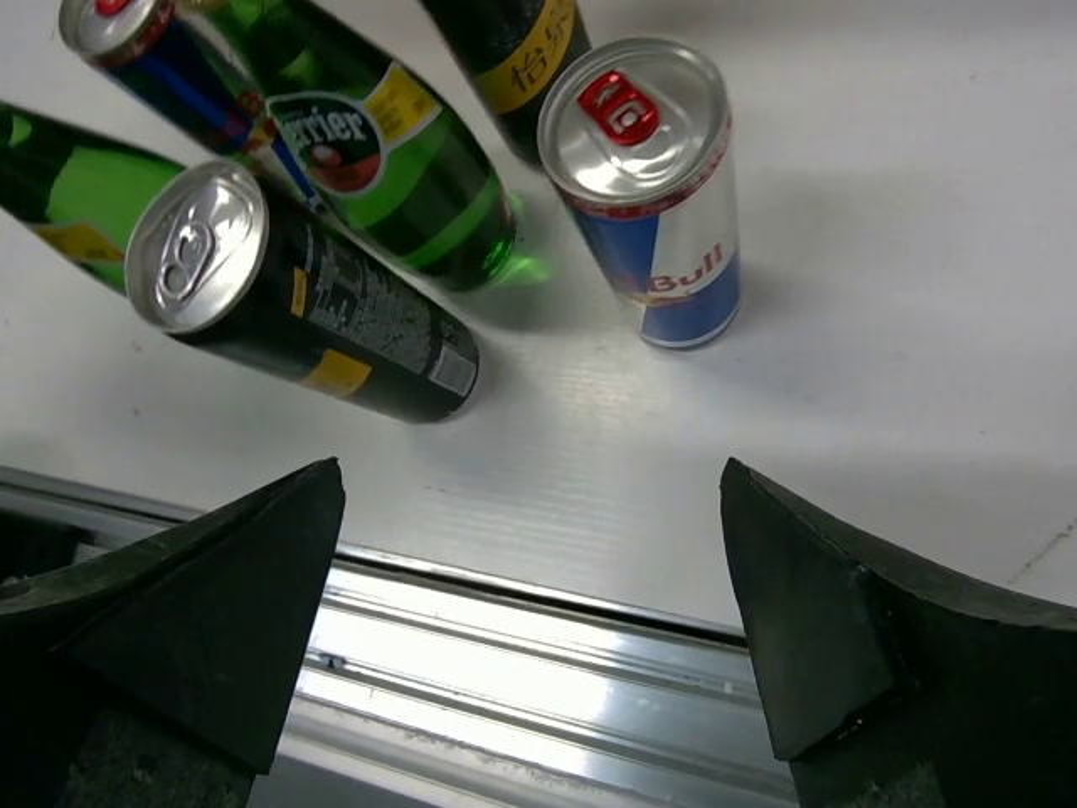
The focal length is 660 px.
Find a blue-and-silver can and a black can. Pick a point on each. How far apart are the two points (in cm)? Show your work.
Blue-and-silver can: pixel (648, 186), depth ~ 17.7 cm
Black can: pixel (305, 295), depth ~ 20.5 cm
Gap across the image ~ 10.6 cm
Depth gap = 20.5 - 17.7 = 2.8 cm
Distance = sqrt(gap across the image**2 + depth gap**2) = sqrt(10.6**2 + 2.8**2) = 11.0 cm
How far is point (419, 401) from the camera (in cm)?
29.0
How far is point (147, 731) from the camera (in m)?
0.081
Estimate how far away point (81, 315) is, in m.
0.417
